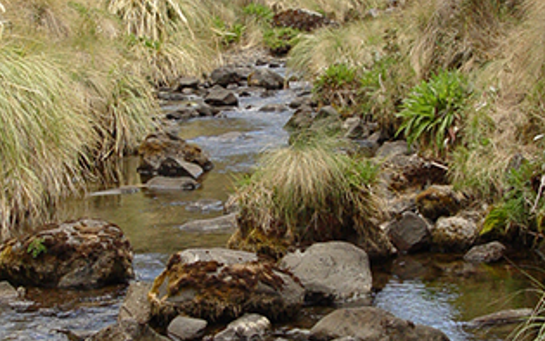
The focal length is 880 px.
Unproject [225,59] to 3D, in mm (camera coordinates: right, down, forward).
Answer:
(-856, -2028, 16050)

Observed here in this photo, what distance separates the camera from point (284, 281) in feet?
18.2

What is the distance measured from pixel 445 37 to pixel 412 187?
8.95 feet

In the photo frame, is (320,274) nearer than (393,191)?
Yes

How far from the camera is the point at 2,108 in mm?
6958

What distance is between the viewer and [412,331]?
15.9 ft

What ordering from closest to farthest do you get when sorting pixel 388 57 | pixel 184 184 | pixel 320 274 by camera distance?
1. pixel 320 274
2. pixel 184 184
3. pixel 388 57

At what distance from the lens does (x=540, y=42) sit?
6973mm

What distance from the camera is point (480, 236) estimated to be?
660 cm

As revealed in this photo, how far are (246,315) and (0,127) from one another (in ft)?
9.39

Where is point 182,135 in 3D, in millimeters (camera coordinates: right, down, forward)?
(-1096, -422, 10676)

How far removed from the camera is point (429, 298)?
5682 mm

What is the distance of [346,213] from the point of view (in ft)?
21.7

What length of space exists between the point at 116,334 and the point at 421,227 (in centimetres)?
277

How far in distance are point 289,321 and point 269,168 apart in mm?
1668

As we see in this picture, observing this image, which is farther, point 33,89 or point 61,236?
point 33,89

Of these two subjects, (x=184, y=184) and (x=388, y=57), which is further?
(x=388, y=57)

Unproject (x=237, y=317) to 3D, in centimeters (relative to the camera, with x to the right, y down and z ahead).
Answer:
(-21, 88, 530)

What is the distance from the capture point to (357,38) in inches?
501

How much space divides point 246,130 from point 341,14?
10.3 meters

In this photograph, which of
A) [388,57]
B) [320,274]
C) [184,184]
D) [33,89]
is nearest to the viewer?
[320,274]

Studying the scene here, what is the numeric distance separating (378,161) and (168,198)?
201cm

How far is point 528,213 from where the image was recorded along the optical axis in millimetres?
6444
